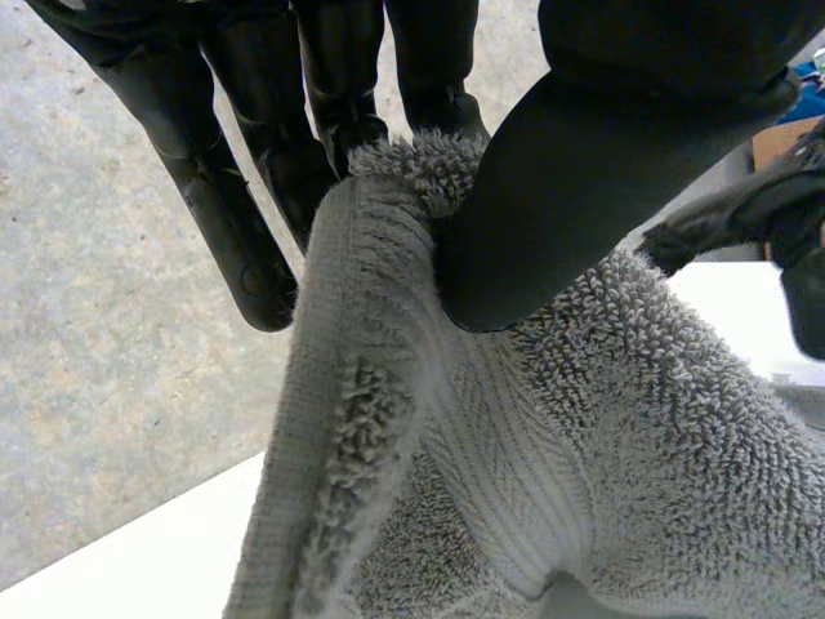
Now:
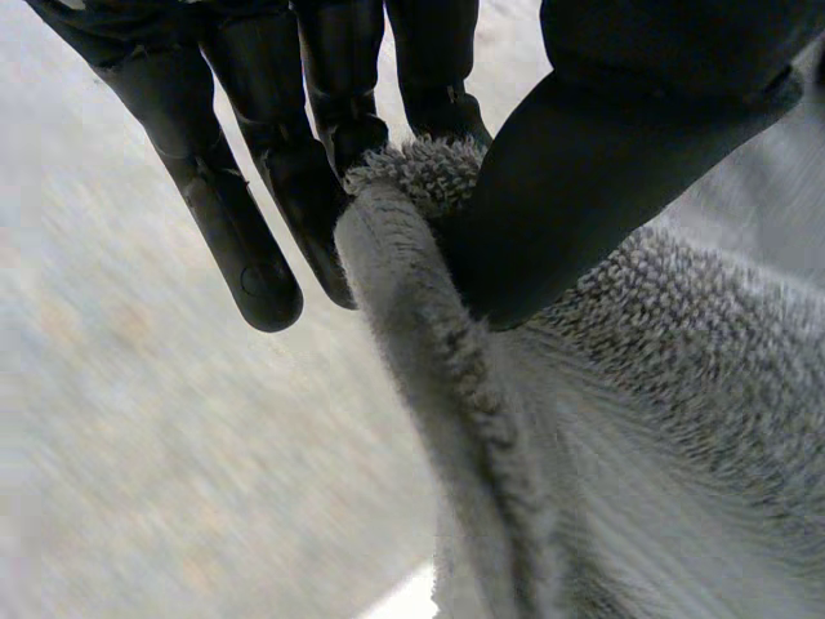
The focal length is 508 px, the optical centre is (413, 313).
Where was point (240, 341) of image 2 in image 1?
[108, 224]
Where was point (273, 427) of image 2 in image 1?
[133, 308]
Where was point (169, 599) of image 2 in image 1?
[13, 444]
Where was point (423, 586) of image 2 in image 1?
[255, 461]
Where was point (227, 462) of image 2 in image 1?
[83, 332]
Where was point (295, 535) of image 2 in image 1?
[143, 405]
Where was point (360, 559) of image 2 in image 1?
[202, 433]
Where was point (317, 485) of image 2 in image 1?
[169, 365]
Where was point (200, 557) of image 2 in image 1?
[47, 412]
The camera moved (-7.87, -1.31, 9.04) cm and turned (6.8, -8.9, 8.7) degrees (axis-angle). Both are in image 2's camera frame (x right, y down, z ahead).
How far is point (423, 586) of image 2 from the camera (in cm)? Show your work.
Match in image 1: (255, 461)
Lens distortion: small
Corrected for the turn = (255, 461) rotated by (-6.8, 8.9, -8.7) degrees = (362, 540)
Parallax in x = 362 − 423 = -61 px
Pixels from centre = 362 − 413 = -51 px
Depth = (focal length × move right − pixels from centre × move ahead) ÷ parallax = (508 × (-7.87) − (-51) × 9.04) ÷ (-61) = (-3997.96 − (-461.04)) ÷ (-61) = -3536.92 ÷ (-61) = 58.0 cm
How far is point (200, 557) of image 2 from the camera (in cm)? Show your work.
Match in image 1: (47, 412)
Lens distortion: small
Corrected for the turn = (47, 412) rotated by (-6.8, 8.9, -8.7) degrees = (167, 510)
Parallax in y = 510 − 557 = -47 px
Pixels from centre = 510 − 313 = 197 px
Depth = (focal length × move down − pixels from centre × move ahead) ÷ parallax = (508 × (-1.31) − 197 × 9.04) ÷ (-47) = (-665.48 − 1780.88) ÷ (-47) = -2446.36 ÷ (-47) = 52.1 cm
